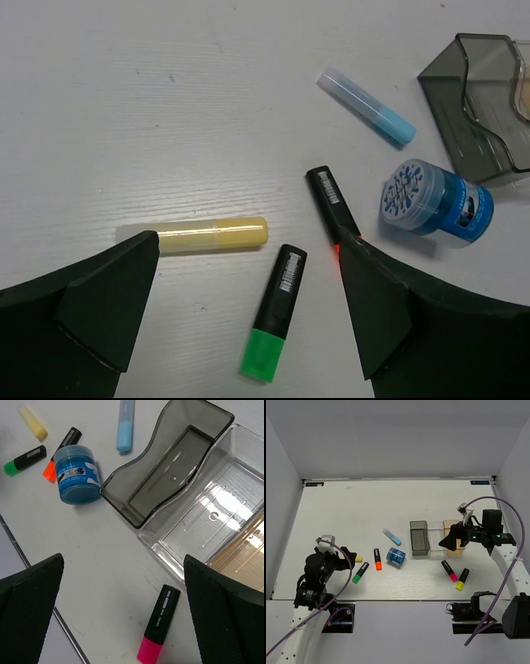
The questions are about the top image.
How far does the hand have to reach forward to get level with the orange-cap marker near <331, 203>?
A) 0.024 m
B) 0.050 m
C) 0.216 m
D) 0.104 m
D) 0.104 m
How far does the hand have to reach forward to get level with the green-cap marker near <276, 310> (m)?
0.013 m
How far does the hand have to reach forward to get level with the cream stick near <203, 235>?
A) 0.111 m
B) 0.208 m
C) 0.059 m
C) 0.059 m
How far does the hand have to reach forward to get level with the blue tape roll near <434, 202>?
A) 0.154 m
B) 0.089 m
B) 0.089 m
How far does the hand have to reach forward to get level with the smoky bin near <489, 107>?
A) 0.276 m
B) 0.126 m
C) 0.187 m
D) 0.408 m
A) 0.276 m
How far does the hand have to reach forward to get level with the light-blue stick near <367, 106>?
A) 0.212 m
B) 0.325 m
A) 0.212 m
